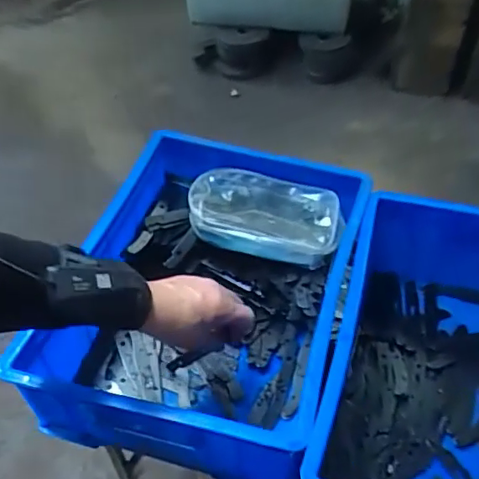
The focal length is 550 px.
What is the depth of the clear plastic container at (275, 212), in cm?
72.0
